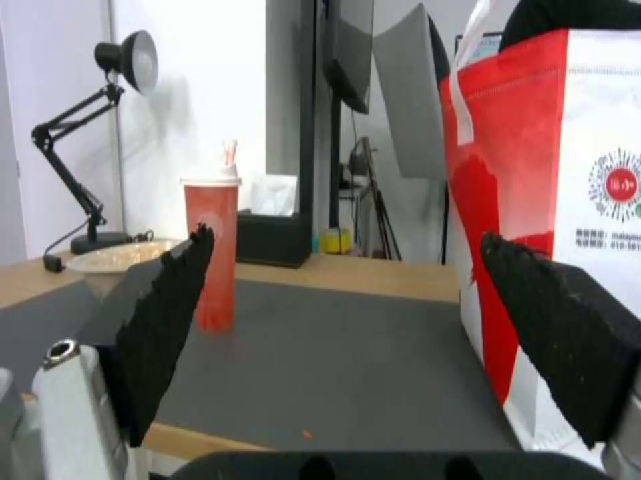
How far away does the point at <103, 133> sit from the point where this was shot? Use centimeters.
107 cm
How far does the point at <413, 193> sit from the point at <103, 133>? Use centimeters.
276 cm
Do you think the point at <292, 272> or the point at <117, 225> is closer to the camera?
the point at <292, 272>
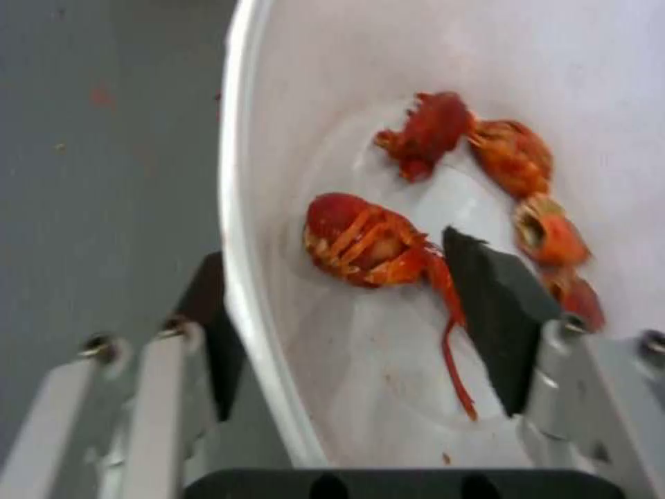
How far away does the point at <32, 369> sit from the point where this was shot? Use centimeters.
13 cm
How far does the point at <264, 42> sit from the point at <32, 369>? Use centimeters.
13 cm
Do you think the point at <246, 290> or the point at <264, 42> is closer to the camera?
the point at <246, 290>
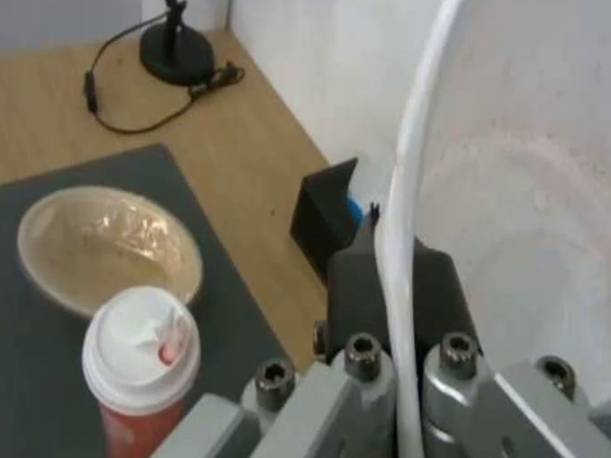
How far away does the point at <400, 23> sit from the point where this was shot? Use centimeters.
70 cm
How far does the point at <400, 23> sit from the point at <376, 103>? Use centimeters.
11 cm
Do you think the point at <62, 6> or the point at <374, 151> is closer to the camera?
the point at <374, 151>
